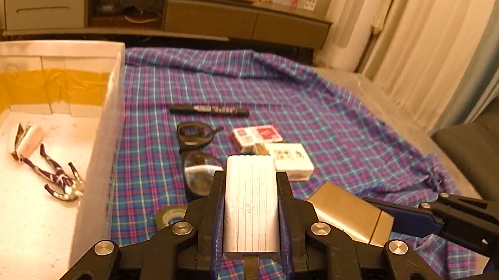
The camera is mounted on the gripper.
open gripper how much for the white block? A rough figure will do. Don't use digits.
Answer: Two centimetres
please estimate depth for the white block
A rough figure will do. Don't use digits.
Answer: Nine centimetres
